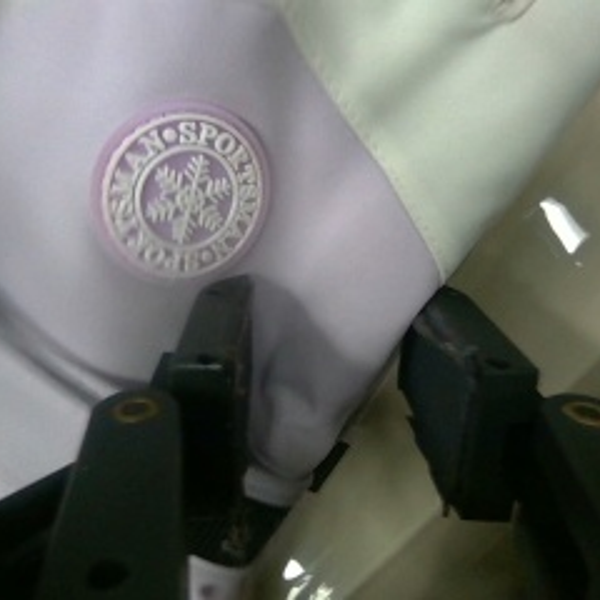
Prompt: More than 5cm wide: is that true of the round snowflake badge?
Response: no

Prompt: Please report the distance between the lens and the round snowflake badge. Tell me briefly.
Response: 8.6cm.

